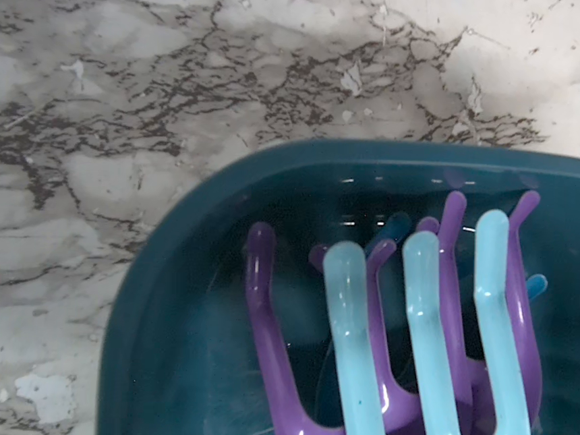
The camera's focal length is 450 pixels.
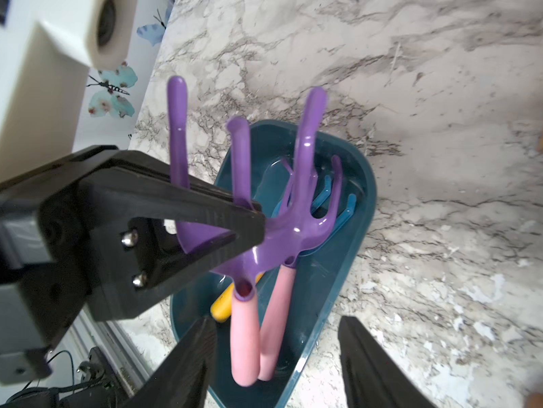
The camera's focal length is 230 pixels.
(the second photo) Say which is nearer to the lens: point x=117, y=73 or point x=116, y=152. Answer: point x=116, y=152
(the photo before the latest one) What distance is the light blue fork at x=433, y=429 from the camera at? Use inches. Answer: around 4.5 in
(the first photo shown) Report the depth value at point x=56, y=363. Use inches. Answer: around 6.4 in
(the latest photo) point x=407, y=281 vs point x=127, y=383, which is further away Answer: point x=127, y=383
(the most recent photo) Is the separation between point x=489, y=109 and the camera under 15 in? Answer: yep
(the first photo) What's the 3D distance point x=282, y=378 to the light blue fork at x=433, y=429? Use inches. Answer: around 1.6 in
